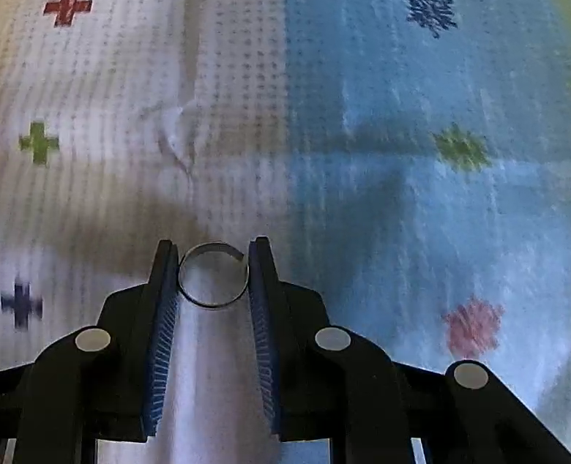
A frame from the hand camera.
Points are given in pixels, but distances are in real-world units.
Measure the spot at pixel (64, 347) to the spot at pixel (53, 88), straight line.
About 10.5 cm apart.
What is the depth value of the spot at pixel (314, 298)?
Looks like 10.1 cm.
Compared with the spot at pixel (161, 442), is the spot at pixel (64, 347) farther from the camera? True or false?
false
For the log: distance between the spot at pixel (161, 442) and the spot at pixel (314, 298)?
6.8 cm
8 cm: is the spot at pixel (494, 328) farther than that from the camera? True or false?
true
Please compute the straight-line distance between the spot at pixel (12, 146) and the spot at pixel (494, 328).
Close to 17.3 cm.
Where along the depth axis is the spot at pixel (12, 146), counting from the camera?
About 13.4 cm.
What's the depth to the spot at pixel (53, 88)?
Depth: 13.8 cm.
